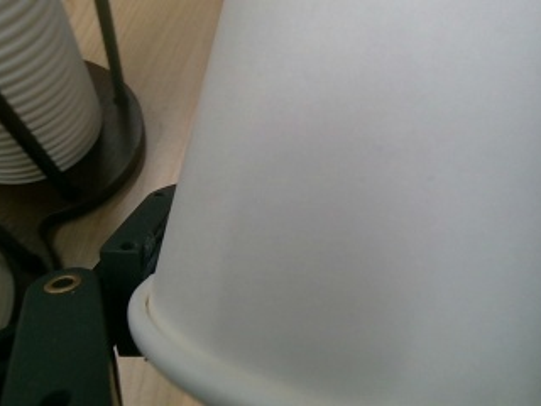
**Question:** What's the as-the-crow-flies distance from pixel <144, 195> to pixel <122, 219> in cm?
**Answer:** 1.8 centimeters

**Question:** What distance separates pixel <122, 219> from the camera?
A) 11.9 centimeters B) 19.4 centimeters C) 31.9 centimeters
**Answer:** B

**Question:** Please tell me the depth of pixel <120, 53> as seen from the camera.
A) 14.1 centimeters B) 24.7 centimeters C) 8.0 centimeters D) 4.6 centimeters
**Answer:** B

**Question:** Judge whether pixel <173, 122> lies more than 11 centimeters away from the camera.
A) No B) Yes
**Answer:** B

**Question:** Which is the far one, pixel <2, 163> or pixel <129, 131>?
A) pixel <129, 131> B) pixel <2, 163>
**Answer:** A

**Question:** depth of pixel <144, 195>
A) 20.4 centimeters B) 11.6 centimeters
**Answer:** A

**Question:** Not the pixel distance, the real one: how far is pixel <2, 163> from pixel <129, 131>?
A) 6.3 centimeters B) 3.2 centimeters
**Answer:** A

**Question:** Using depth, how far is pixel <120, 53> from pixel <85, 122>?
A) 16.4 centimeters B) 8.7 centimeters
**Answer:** B

